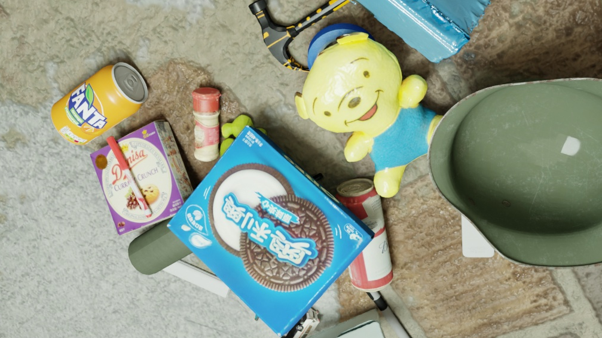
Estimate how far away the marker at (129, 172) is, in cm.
85.7
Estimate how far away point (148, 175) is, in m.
0.861
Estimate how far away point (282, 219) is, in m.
0.758
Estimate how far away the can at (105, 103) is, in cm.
84.4
